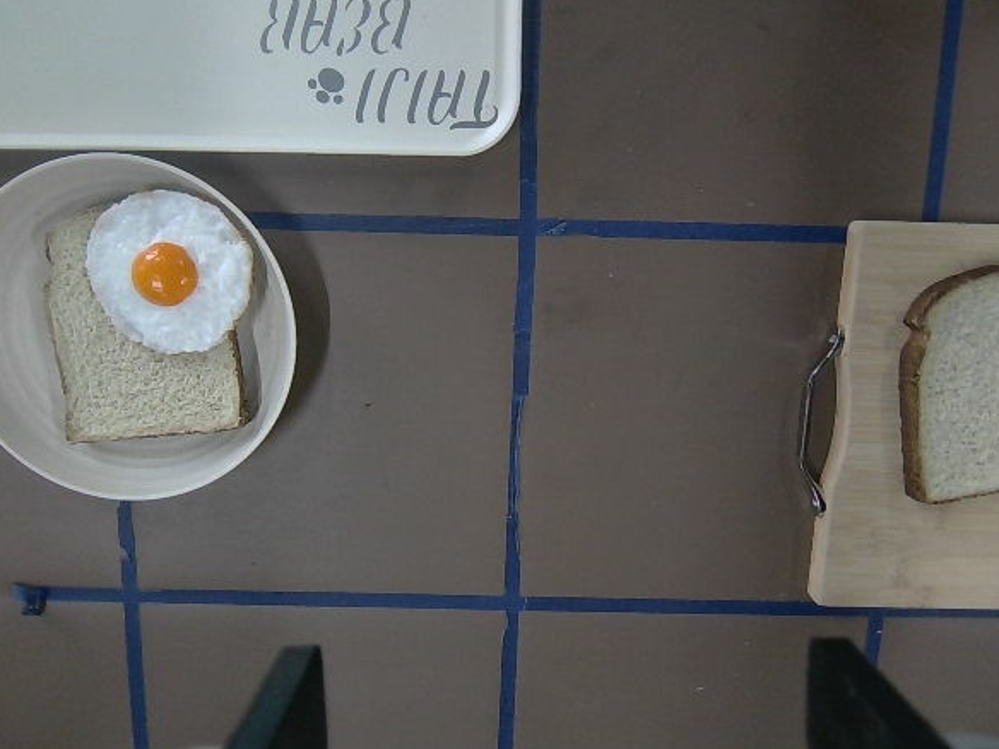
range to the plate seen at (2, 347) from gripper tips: 441 mm
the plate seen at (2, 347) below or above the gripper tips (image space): above
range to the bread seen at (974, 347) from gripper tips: 398 mm
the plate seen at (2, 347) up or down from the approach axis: up
